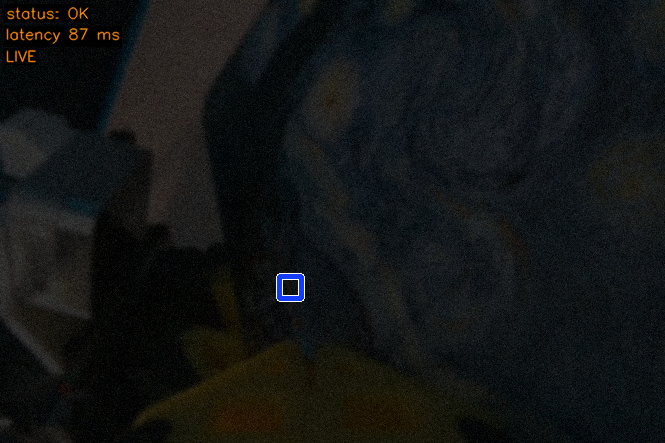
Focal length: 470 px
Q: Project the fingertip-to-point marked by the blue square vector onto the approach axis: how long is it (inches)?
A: 1.3
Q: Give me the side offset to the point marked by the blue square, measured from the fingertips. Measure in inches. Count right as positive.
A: -0.2
